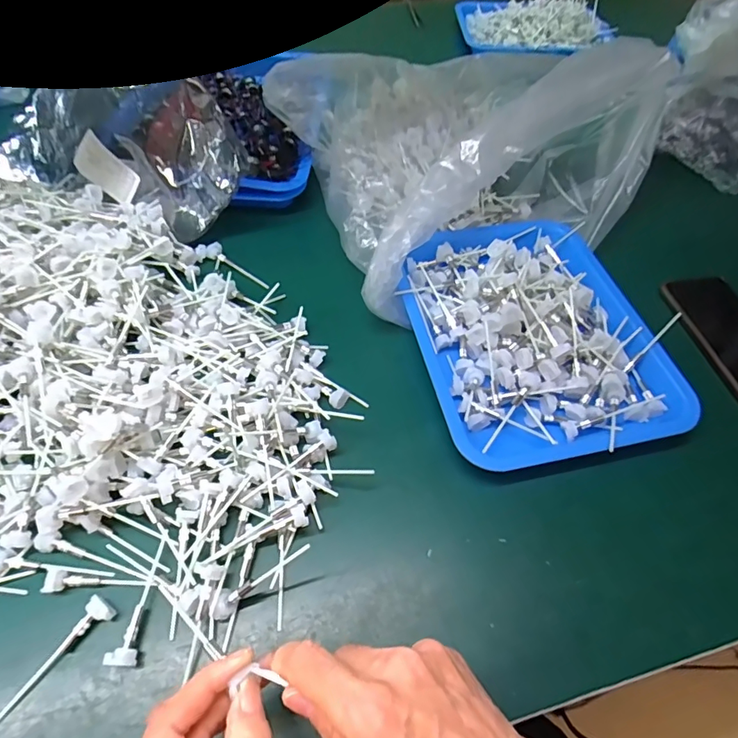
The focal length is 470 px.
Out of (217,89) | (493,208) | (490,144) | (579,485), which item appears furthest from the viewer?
(217,89)

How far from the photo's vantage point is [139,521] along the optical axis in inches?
13.86

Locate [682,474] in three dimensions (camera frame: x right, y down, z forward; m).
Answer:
(0.273, 0.092, 0.413)

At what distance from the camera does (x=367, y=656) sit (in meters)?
0.231

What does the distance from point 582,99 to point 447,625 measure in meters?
0.510

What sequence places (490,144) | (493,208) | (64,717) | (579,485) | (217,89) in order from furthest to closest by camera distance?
(217,89), (493,208), (490,144), (579,485), (64,717)

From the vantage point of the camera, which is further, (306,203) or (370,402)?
(306,203)

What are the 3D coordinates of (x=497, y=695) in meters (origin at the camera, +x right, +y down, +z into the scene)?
(0.084, 0.213, 0.309)

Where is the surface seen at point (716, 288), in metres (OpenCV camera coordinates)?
(0.388, -0.090, 0.530)

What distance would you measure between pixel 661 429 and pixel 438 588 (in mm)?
242

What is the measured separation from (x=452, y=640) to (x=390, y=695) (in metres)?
0.146

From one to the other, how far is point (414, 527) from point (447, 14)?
1048mm

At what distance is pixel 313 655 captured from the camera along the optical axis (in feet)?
0.734

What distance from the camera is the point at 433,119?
576mm

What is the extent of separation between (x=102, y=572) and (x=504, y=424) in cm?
33.0

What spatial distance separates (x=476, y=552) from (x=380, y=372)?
0.596 ft

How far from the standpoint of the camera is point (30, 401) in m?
0.377

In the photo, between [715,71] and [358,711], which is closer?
[358,711]

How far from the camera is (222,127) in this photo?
1.621ft

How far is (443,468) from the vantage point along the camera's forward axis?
1.306 ft

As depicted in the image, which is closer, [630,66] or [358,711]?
[358,711]

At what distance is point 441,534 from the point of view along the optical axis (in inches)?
14.56

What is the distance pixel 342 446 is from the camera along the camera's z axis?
0.413 meters
